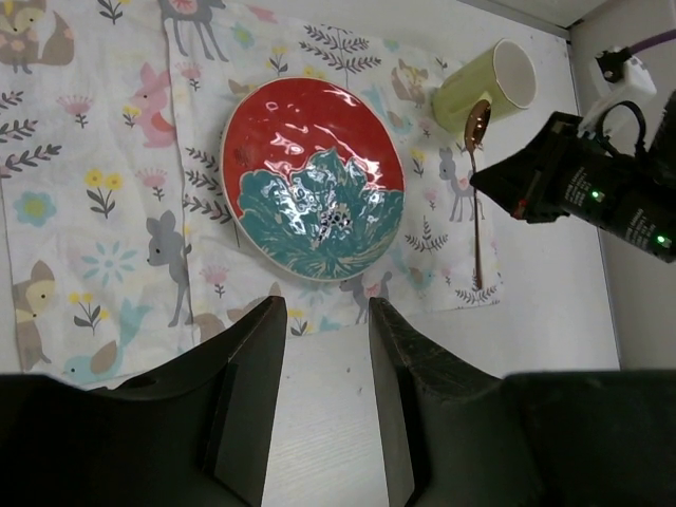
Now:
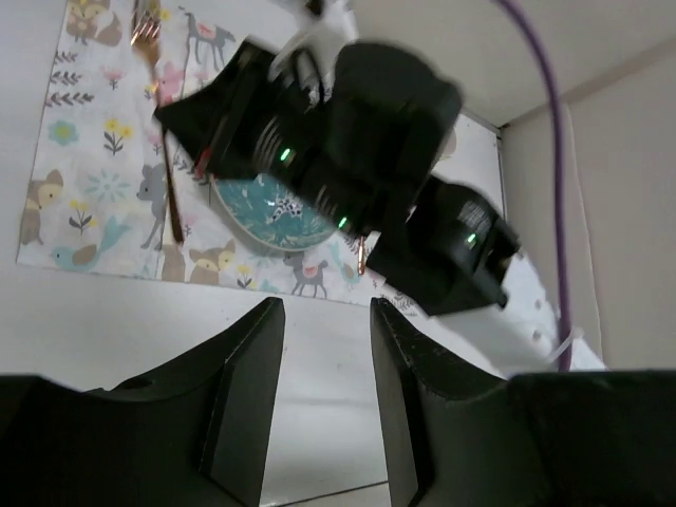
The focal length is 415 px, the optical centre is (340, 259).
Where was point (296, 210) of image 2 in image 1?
[346, 220]
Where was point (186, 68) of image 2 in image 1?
[169, 66]
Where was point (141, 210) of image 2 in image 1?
[157, 280]
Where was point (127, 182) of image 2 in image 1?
[132, 249]
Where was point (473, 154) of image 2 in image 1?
[542, 76]
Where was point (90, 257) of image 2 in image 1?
[111, 358]
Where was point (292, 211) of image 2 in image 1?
[339, 224]
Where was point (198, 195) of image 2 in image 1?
[222, 239]
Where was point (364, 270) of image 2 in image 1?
[435, 268]
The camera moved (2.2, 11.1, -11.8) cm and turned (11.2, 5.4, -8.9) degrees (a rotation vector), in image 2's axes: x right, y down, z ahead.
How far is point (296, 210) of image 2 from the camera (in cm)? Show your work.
In image 1: (346, 220)
Lens distortion: small
Corrected for the turn = (346, 220) rotated by (-11.2, -5.4, 8.9) degrees = (307, 299)
Parallax in y = 299 - 210 = 89 px
Pixels from centre = 299 - 259 = 40 px
Depth = (focal length * move down - pixels from centre * move ahead) / parallax = (415 * 11.1 - 40 * (-11.8)) / 89 = (4606.5 - (-472)) / 89 = 5078.5 / 89 = 57.1 cm
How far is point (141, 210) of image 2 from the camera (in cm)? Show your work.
In image 1: (157, 280)
Lens distortion: small
Corrected for the turn = (157, 280) rotated by (-11.2, -5.4, 8.9) degrees = (95, 332)
Parallax in y = 332 - 210 = 122 px
Pixels from centre = 332 - 259 = 73 px
Depth = (focal length * move down - pixels from centre * move ahead) / parallax = (415 * 11.1 - 73 * (-11.8)) / 122 = (4606.5 - (-861.4)) / 122 = 5467.9 / 122 = 44.8 cm
